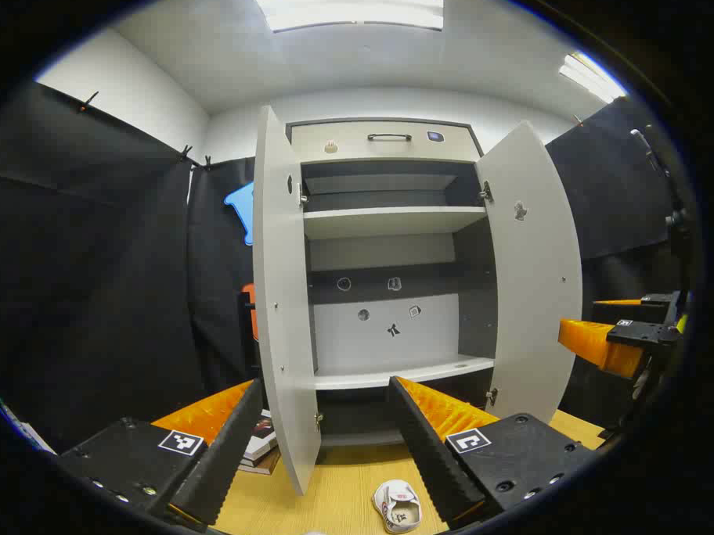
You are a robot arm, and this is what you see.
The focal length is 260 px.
The z-distance from the camera to pixel 304,320 is 43.9 centimetres.
The depth of pixel 353,432 is 50.7 centimetres.
Weighing pixel 281,251 against pixel 268,443 for camera distance, the nearer is pixel 281,251.
The scene depth at pixel 413,101 is 130.4 centimetres.
Pixel 413,101 and pixel 268,443 are 212.6 centimetres apart.
From the look of it, pixel 398,356 is 74.6 centimetres from the camera.
